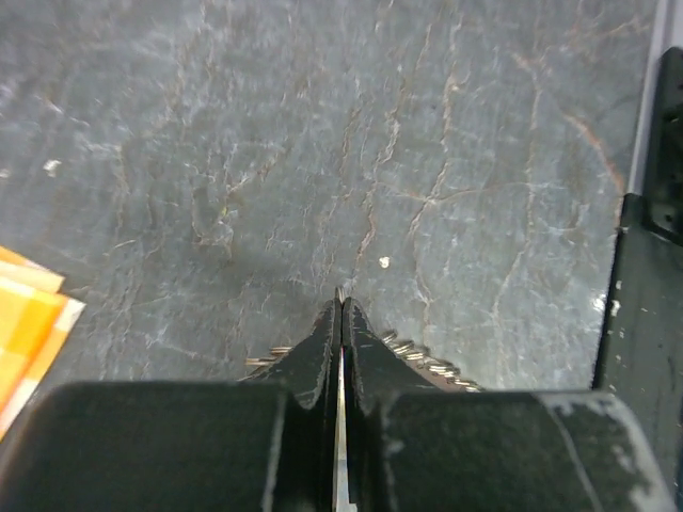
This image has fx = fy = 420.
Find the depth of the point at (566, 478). 29 mm
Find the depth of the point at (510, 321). 263 mm
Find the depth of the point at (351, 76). 304 mm
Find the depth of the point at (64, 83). 258 mm
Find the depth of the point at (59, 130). 247 mm
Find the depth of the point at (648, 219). 306 mm
